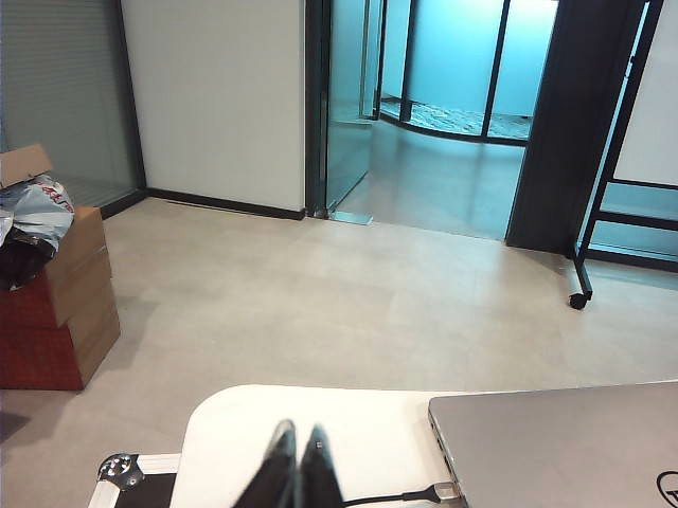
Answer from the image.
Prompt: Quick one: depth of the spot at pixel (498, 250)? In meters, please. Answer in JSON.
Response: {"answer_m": 2.41}

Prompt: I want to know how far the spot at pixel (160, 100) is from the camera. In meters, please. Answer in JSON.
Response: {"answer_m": 2.57}

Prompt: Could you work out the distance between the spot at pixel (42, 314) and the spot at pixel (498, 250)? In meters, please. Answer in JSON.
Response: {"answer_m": 1.93}

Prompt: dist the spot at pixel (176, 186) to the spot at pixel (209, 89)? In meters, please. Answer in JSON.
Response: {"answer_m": 0.62}

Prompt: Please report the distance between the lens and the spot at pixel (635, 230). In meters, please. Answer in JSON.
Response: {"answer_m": 2.33}

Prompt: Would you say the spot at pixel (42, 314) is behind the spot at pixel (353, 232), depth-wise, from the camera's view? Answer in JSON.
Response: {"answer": false}

